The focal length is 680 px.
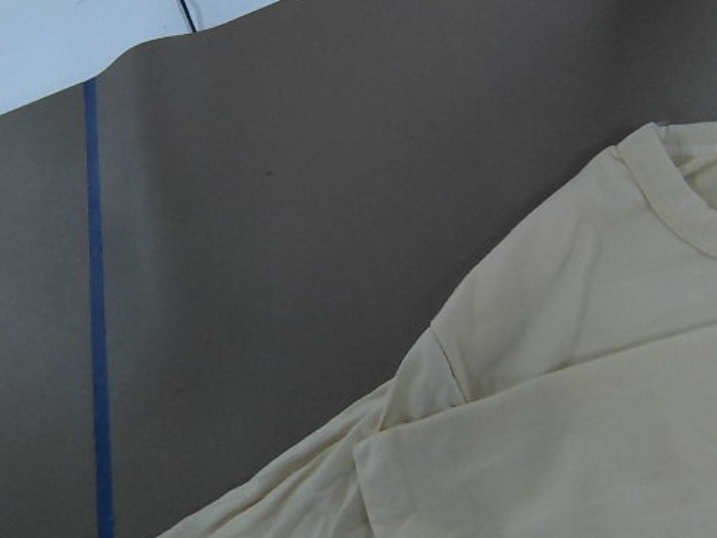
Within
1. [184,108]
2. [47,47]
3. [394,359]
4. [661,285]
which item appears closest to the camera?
[661,285]

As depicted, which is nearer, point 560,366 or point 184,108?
point 560,366

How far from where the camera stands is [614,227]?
1.050ft

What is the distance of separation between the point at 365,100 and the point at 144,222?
0.152 metres

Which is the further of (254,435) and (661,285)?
(254,435)

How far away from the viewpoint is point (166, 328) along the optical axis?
15.01 inches

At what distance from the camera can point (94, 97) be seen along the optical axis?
0.451 meters

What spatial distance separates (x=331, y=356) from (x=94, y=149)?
8.70 inches

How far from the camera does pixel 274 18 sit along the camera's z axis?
1.383ft

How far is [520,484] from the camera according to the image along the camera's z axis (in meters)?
0.300

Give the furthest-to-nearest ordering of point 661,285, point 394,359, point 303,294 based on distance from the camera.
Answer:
point 303,294 → point 394,359 → point 661,285

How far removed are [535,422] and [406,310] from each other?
80 millimetres

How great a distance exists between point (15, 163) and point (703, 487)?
0.443 m

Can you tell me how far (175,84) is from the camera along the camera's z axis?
43.2 centimetres

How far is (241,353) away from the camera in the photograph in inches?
14.27

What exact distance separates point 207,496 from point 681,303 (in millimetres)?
243

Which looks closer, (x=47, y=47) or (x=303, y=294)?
(x=303, y=294)

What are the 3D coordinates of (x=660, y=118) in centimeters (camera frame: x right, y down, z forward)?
(14.4, -7.2, 32.9)

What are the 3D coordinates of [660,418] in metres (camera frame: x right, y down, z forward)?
(0.125, 0.062, 0.289)

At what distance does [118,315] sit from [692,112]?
0.323 metres

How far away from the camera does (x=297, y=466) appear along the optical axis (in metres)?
0.335

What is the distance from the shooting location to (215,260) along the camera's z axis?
38.4cm

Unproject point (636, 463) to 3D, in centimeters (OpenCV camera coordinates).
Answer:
(11.4, 8.0, 28.6)
